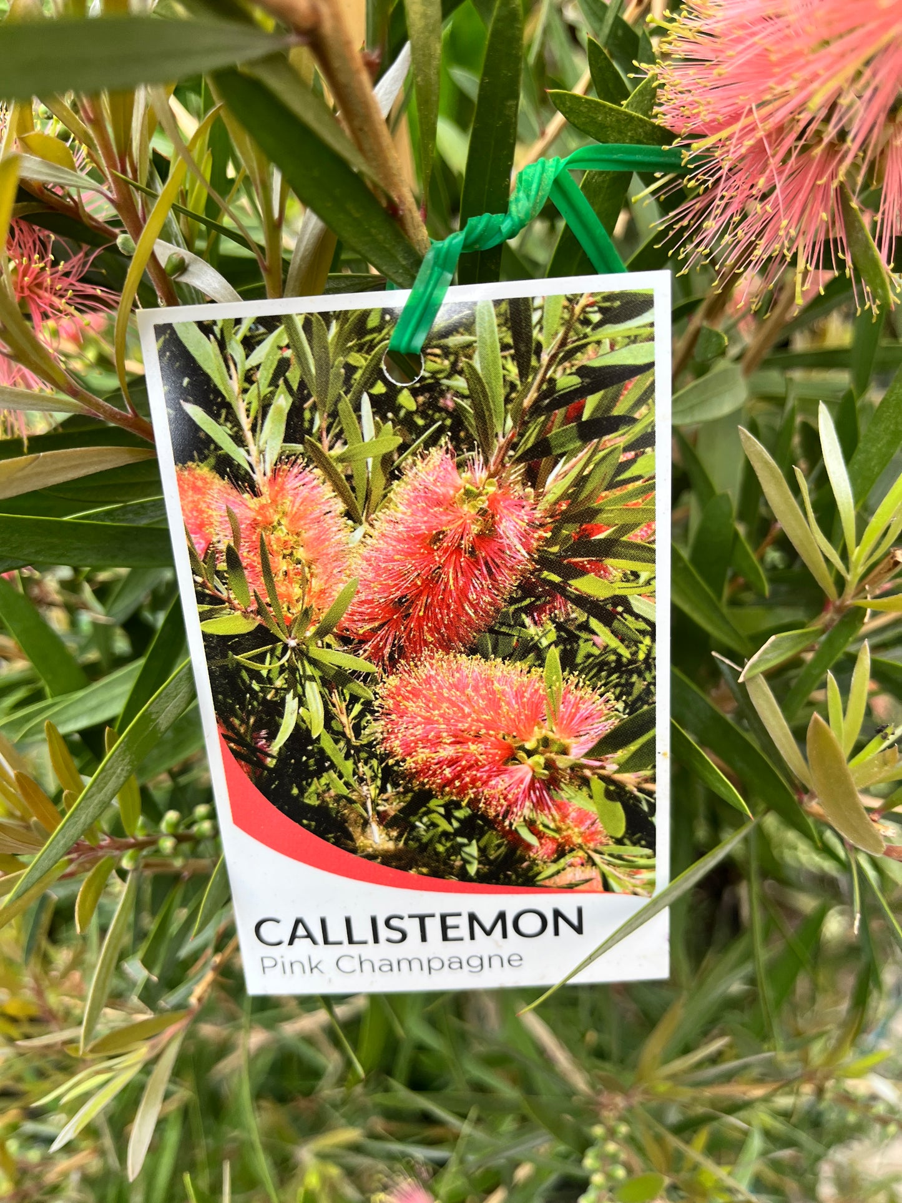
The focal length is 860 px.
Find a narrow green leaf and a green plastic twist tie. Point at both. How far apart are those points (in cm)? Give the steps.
Narrow green leaf: pixel (114, 771), depth ≈ 16.4 cm
Green plastic twist tie: pixel (521, 216), depth ≈ 14.4 cm
Offset in the image plane ≈ 12.3 cm
Depth offset = 16.4 − 14.4 = 2.0 cm
Distance = √(offset in the image plane² + depth offset²) = √(12.3² + 2.0²) = 12.5 cm
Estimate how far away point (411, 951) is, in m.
0.184
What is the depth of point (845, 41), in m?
0.122
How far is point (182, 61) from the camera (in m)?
0.107
